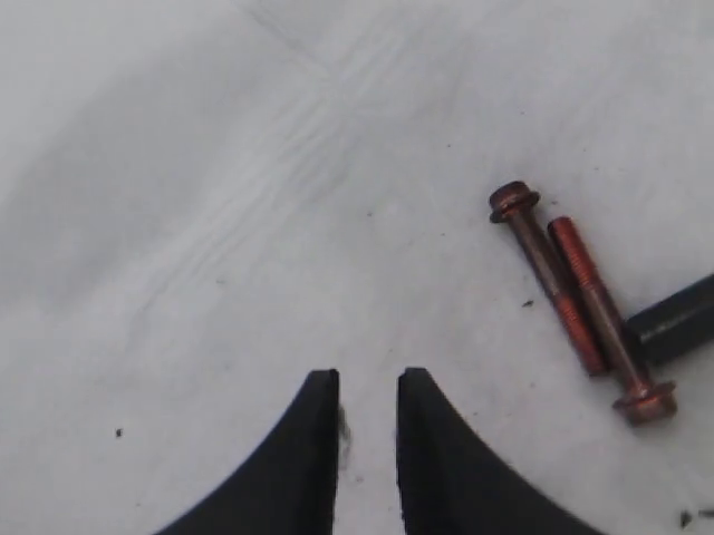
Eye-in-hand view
The black sleeve @ x=675, y=322 appears at a camera distance of 17.8 cm.
The point at x=211, y=295 appears at a camera distance of 27.0 cm.
The point at x=170, y=343 appears at a camera distance of 27.4 cm.
The point at x=160, y=27 appears at a camera distance of 32.4 cm.
The point at x=597, y=359 appears at a camera distance of 19.2 cm.
